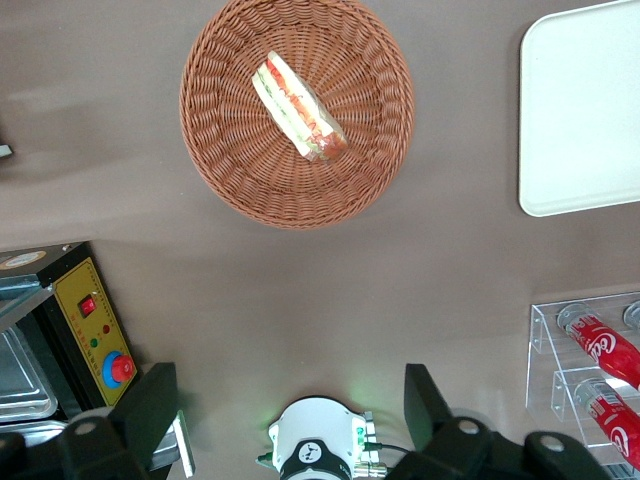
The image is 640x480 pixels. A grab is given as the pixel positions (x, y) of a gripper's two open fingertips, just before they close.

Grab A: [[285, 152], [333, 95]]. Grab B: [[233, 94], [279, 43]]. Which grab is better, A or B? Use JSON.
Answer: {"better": "A", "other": "slips"}

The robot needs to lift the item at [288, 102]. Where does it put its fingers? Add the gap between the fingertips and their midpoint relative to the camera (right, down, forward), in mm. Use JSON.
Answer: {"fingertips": [[272, 140], [325, 87]], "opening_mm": 86, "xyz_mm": [-28, -150, 444]}

